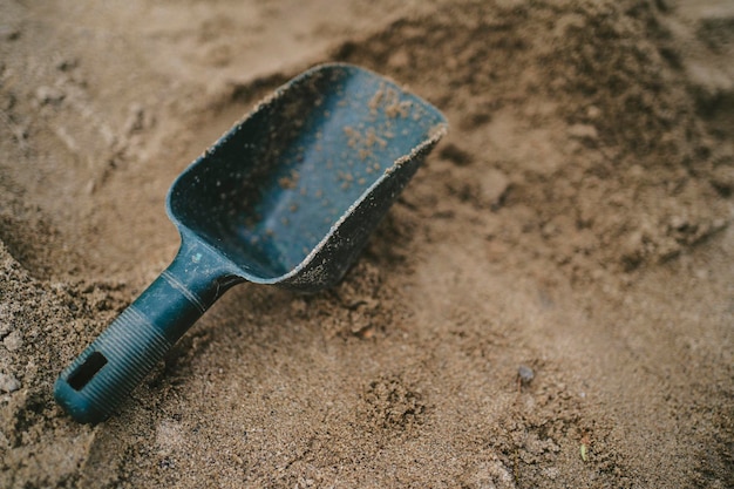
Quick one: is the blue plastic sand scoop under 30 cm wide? Yes.
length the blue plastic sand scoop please 28.2 cm.
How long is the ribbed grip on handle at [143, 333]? 10.7 cm.
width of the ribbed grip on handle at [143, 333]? 3.0 cm.
